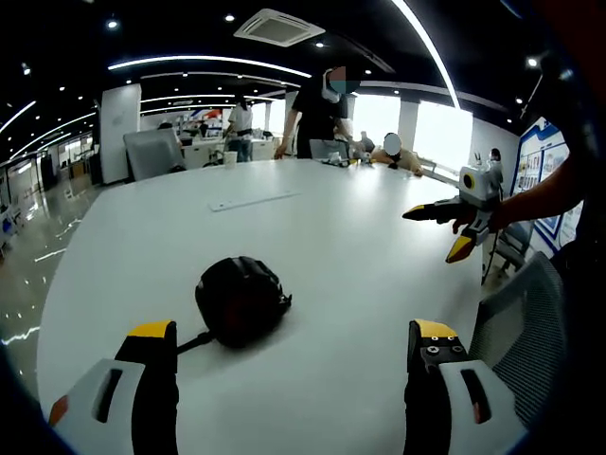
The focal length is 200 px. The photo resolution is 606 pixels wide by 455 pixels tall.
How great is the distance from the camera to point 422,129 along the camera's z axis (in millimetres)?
3750

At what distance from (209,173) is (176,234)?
0.57 metres

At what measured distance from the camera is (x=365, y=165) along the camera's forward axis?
1.47 m

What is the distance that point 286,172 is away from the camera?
0.94 meters

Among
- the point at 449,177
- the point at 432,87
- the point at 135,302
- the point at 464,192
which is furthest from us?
the point at 432,87

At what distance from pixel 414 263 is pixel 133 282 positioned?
51.5 centimetres

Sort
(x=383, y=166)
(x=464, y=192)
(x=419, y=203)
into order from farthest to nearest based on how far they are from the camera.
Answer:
(x=383, y=166) > (x=419, y=203) > (x=464, y=192)

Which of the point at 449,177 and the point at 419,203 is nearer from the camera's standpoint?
the point at 419,203

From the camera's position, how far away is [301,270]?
1.036ft

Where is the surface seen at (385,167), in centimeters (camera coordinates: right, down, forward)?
(76.7, -55.4, 157.3)

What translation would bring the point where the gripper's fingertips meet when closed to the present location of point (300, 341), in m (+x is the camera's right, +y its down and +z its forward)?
(-0.001, 0.068, 0.088)

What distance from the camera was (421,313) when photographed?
0.24 metres

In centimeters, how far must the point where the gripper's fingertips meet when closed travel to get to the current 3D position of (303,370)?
10.3

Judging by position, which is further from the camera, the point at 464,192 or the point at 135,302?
the point at 464,192

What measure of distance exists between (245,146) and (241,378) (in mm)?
3049

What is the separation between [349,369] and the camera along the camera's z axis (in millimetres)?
172

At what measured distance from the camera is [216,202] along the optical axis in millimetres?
542

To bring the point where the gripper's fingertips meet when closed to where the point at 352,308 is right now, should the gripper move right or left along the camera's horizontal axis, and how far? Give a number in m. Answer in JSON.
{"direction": "right", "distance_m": 0.070}

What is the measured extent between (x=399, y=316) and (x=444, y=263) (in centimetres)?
22.1

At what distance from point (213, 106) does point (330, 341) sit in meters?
6.87

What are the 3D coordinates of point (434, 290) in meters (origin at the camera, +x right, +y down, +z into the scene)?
(0.238, 0.105, 0.279)

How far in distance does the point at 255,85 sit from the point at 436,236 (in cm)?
661.5

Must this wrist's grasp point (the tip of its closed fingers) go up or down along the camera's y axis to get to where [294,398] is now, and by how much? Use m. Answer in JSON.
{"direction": "down", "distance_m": 0.103}

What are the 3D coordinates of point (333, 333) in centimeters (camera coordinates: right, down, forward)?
(4.3, 12.3, 21.5)

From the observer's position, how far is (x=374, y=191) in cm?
80.2

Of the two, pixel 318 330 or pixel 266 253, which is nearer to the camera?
pixel 318 330

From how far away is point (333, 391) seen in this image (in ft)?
0.49
